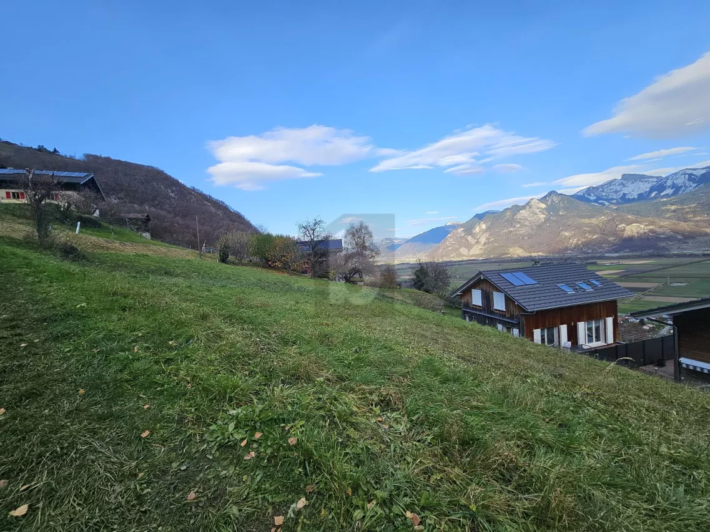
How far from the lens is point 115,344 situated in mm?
4188

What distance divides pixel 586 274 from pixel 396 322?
1615 centimetres

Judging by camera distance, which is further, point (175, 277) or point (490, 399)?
point (175, 277)

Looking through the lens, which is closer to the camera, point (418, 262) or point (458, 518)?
point (458, 518)

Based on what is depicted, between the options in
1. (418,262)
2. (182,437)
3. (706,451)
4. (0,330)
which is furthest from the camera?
(418,262)

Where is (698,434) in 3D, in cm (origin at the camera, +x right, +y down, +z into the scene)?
(465, 228, 396)

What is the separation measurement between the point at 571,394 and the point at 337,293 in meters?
13.8

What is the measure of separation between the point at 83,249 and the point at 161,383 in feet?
53.0

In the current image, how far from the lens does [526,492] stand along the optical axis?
2449 millimetres

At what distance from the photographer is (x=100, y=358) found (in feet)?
12.5

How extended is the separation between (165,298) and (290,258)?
23.5 m

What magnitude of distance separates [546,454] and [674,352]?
43.6 feet

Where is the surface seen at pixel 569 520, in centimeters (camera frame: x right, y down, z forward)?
(159, 189, 217)

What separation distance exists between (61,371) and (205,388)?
5.77 ft

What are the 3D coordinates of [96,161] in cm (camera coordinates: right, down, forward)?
(-6797, -2742, 7681)

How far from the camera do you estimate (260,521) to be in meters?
2.07

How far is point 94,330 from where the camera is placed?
14.9 ft

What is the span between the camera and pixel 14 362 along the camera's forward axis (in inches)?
139

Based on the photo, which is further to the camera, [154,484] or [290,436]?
[290,436]

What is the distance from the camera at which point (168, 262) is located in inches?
617

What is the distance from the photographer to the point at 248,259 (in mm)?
31484

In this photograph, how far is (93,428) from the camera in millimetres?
2678

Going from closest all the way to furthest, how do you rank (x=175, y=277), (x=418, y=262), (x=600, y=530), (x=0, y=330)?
(x=600, y=530) → (x=0, y=330) → (x=175, y=277) → (x=418, y=262)
